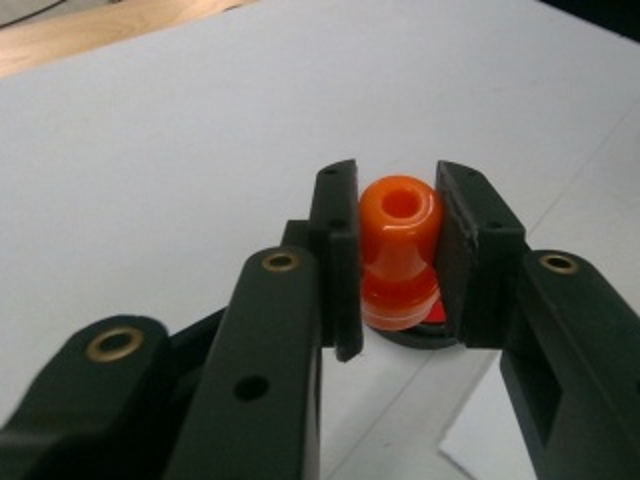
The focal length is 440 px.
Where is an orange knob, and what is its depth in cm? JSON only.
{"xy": [399, 203], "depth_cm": 10.5}
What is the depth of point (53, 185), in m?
0.21
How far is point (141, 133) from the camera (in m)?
0.25
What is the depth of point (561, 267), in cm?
7.9
